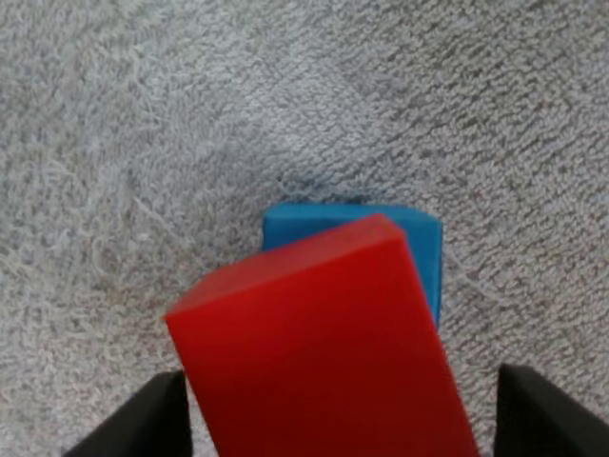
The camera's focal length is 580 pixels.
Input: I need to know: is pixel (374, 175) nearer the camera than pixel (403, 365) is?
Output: No.
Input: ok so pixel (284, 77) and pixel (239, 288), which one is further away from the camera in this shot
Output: Pixel (284, 77).
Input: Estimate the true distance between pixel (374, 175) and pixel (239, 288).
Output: About 83 mm.
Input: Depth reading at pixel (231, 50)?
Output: About 163 mm.
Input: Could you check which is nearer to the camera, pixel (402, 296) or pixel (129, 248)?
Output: Pixel (402, 296).
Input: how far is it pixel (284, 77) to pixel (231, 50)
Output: About 16 mm.
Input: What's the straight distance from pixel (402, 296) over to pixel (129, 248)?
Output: About 100 mm.
